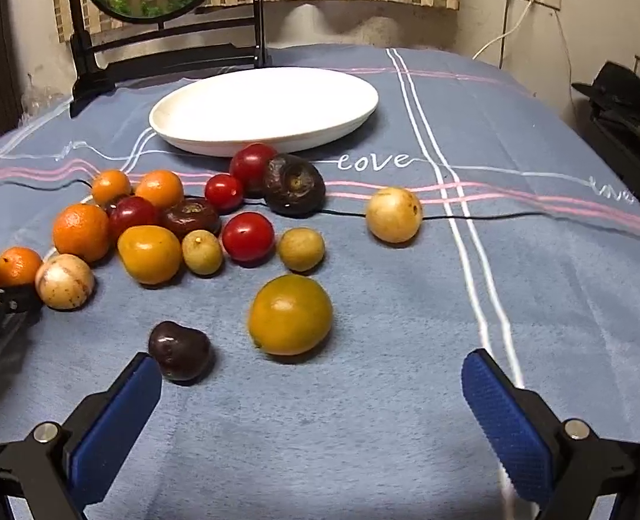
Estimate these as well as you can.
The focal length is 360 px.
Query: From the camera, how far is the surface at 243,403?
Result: 15.9cm
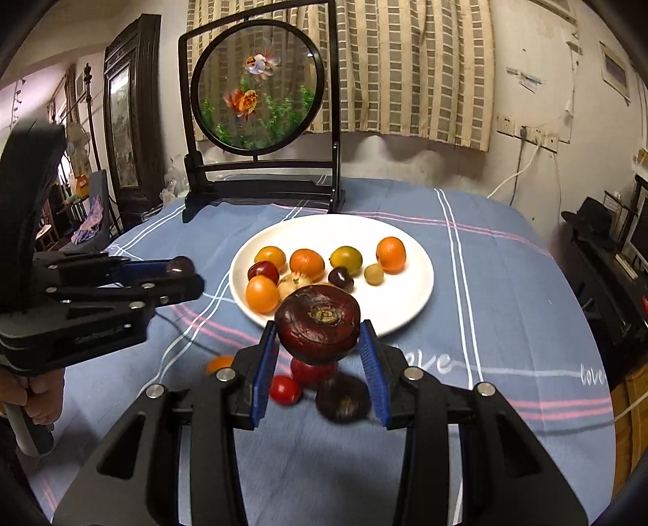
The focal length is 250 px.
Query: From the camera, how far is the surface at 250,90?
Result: 38.9cm
